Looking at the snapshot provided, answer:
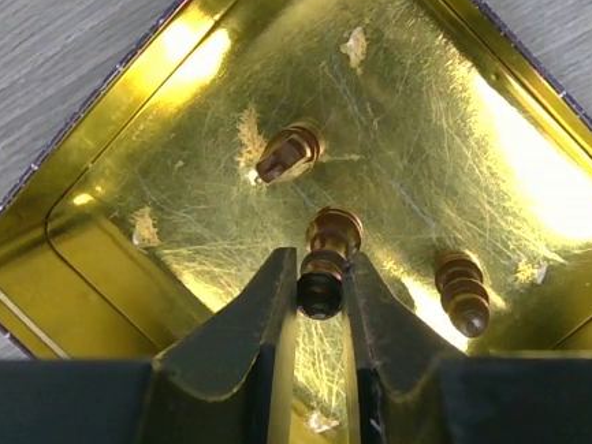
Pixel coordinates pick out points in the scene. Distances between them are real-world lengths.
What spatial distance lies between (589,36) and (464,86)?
45 mm

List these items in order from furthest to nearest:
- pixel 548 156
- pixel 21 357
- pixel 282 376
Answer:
pixel 21 357 > pixel 548 156 > pixel 282 376

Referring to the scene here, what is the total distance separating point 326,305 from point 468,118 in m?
0.097

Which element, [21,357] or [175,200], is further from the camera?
[21,357]

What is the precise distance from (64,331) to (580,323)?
0.599ft

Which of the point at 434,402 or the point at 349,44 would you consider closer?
the point at 434,402

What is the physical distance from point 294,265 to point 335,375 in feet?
0.385

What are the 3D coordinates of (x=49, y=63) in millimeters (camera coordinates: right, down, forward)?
(-92, -60, 224)

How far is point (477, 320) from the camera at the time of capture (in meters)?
0.176

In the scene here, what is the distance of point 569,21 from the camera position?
18.8cm

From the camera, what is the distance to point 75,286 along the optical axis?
233 mm

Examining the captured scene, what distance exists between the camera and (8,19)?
222 millimetres

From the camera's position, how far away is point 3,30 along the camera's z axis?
223 mm

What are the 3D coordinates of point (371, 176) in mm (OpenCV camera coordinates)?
(27, -16, 211)

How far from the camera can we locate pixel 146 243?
0.233 meters

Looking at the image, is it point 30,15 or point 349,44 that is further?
point 30,15

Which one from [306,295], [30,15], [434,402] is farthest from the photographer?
[30,15]

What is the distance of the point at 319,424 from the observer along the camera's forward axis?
0.793ft

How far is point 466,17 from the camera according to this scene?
17.8cm

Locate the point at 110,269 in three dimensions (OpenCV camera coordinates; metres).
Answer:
(-0.073, 0.019, 0.238)

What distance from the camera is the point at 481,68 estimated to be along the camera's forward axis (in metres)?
0.194

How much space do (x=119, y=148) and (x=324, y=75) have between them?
3.23 inches

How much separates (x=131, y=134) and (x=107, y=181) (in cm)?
2.1
